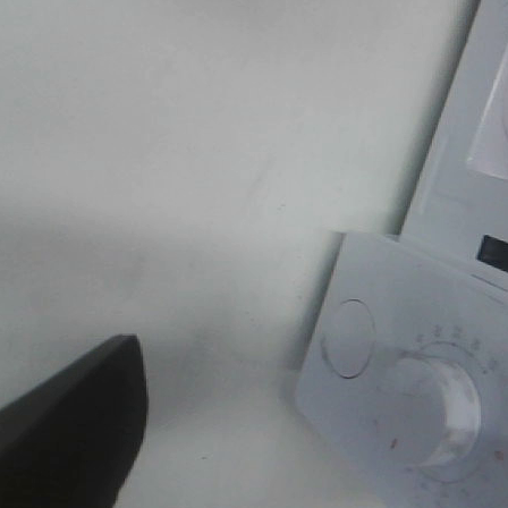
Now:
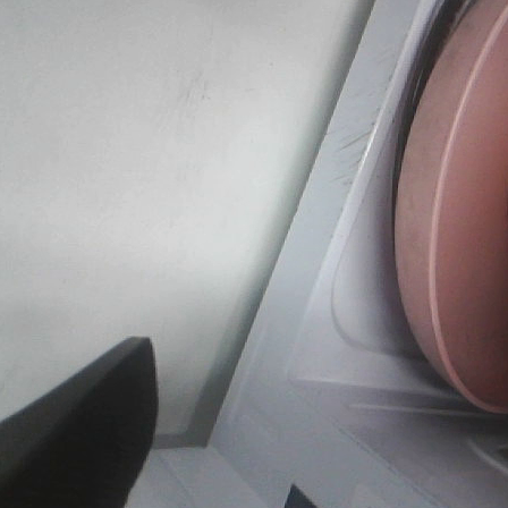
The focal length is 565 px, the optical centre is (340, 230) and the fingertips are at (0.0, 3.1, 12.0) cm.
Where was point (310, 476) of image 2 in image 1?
[500, 225]
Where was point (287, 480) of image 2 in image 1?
[478, 234]
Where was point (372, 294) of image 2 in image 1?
out of view
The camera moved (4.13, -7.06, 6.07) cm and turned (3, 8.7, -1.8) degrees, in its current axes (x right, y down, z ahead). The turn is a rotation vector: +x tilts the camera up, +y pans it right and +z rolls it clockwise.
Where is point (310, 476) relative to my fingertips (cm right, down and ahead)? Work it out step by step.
In image 1: (500, 225)
Lens distortion: small
Corrected for the turn = (500, 225) rotated by (-3, -8.7, 1.8) degrees = (410, 258)
Disparity in y = 258 - 476 = -218 px
Pixels from centre = 258 - 230 = 28 px
Depth = (focal length × move down - pixels from centre × move ahead) / disparity = (565 × (-7.06) - 28 × 6.07) / (-218) = (-3988.9 - 169.96) / (-218) = -4158.86 / (-218) = 19.1 cm
Right of the camera = (x - centre x) × depth / focal length = (310 - 340) × 19.1 / 565 = -1.0 cm
Down from the camera = (y - centre y) × depth / focal length = (476 - 230) × 19.1 / 565 = 8.3 cm
From the fingertips = (right, down, depth) - fingertips = (-1.0, 8.3, 19.1) - (0.0, 3.1, 12.0) = (-1.0, 5.2, 7.1) cm
Between the fingers? no
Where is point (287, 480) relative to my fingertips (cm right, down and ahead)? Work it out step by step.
In image 1: (478, 234)
Lens distortion: small
Corrected for the turn = (478, 234) rotated by (-3, -8.7, 1.8) degrees = (389, 266)
Disparity in y = 266 - 480 = -214 px
Pixels from centre = 266 - 230 = 36 px
Depth = (focal length × move down - pixels from centre × move ahead) / disparity = (565 × (-7.06) - 36 × 6.07) / (-214) = (-3988.9 - 218.52) / (-214) = -4207.42 / (-214) = 19.7 cm
Right of the camera = (x - centre x) × depth / focal length = (287 - 340) × 19.7 / 565 = -1.8 cm
Down from the camera = (y - centre y) × depth / focal length = (480 - 230) × 19.7 / 565 = 8.7 cm
From the fingertips = (right, down, depth) - fingertips = (-1.8, 8.7, 19.7) - (0.0, 3.1, 12.0) = (-1.8, 5.6, 7.7) cm
Between the fingers? no
